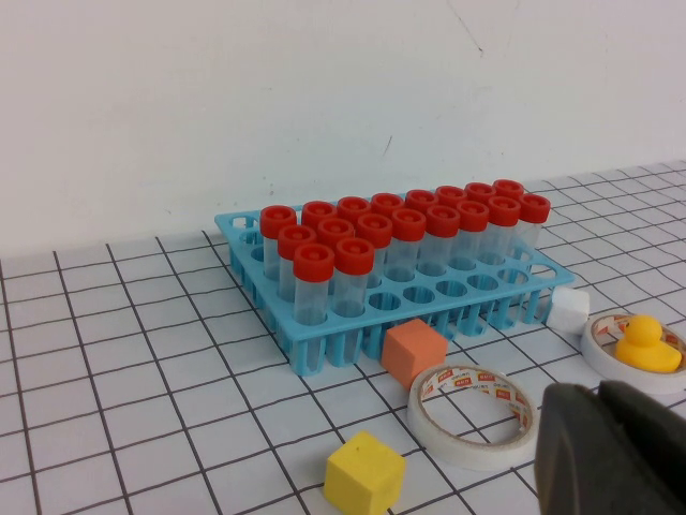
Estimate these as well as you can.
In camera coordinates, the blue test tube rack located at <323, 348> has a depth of 50 cm.
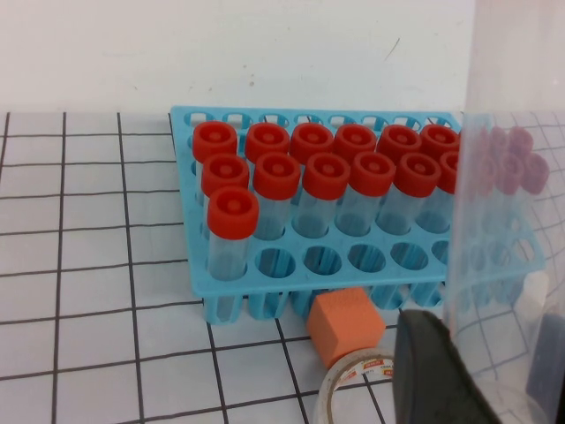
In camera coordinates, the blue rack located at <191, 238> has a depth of 35 cm.
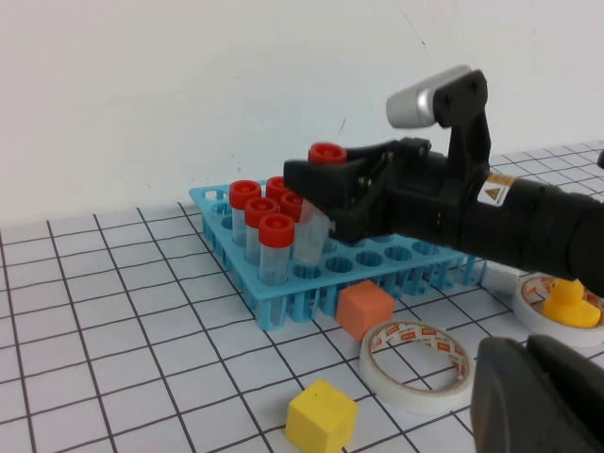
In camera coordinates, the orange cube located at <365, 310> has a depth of 49 cm.
